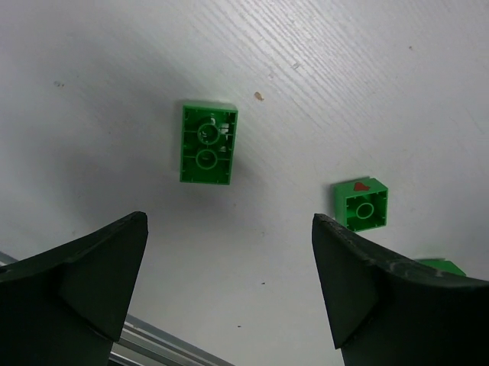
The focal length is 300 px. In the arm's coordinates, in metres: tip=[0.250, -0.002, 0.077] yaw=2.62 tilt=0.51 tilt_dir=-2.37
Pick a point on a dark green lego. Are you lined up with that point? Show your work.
Dark green lego: at (209, 123)
Spot straight below the gripper: (220, 185)
Gap right in the picture ~ -0.005 m
Gap up in the picture ~ 0.040 m
Picture right, in the arm's axes = (cos(yaw), sin(yaw)) = (cos(2.62), sin(2.62)) = (-0.867, 0.498)
Picture up, in the arm's axes = (-sin(yaw), cos(yaw)) = (-0.498, -0.867)
Move = gap right * picture right + gap up * picture up = -0.005 * (-0.867, 0.498) + 0.040 * (-0.498, -0.867) = (-0.016, -0.037) m
Goal = tip + move = (0.250, -0.002) + (-0.016, -0.037) = (0.234, -0.039) m
Length of the move = sqrt((-0.016)**2 + (-0.037)**2) = 0.040 m
Lined up (within 0.02 m)? 0.040 >= 0.02, so no
